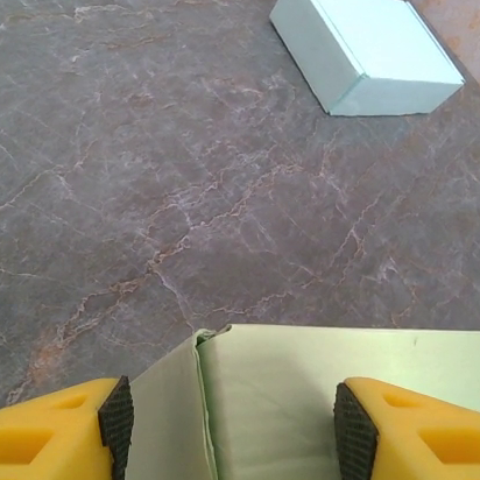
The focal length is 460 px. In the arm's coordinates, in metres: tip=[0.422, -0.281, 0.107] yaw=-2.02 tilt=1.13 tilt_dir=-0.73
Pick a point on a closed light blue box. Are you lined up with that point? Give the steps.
Closed light blue box: pixel (373, 49)
Going straight down, the gripper lands at: (231, 400)
Error right in the image ≈ 0.148 m
Error up in the image ≈ 0.282 m
Image right, in the arm's axes = (cos(yaw), sin(yaw)) = (cos(-2.02), sin(-2.02)) = (-0.434, -0.901)
Image up, in the arm's axes = (-sin(yaw), cos(yaw)) = (0.901, -0.434)
Move = error right · image right + error up · image up = 0.148 · (-0.434, -0.901) + 0.282 · (0.901, -0.434) = (0.190, -0.256) m
New position = tip + move = (0.422, -0.281) + (0.190, -0.256) = (0.612, -0.537) m
Distance to move = √(0.190² + (-0.256)²) = 0.319 m
Lined up (within 0.02 m)? 0.319 ≥ 0.02, so no
